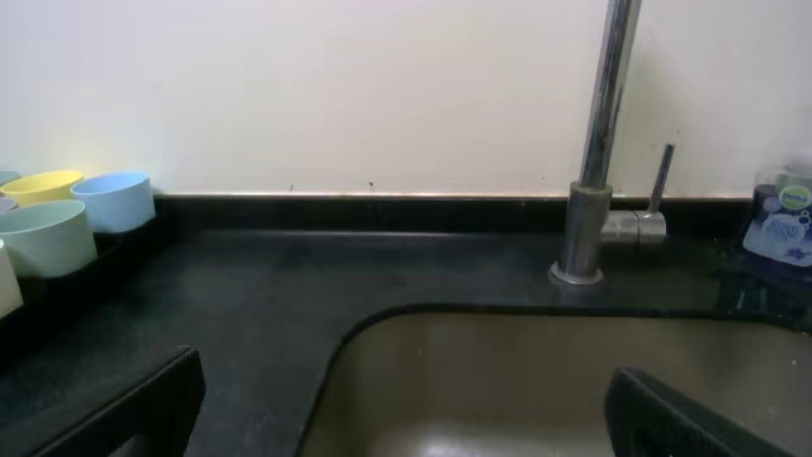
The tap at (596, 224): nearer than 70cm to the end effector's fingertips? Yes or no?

Yes

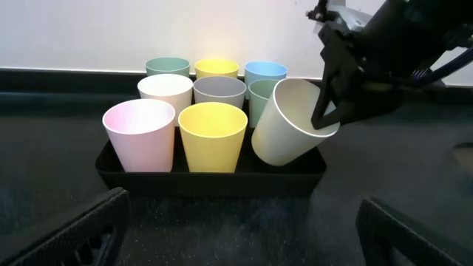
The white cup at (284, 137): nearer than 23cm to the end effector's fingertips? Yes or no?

Yes

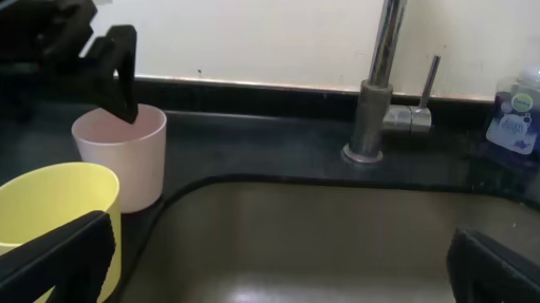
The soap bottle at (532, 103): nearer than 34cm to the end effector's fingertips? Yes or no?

No

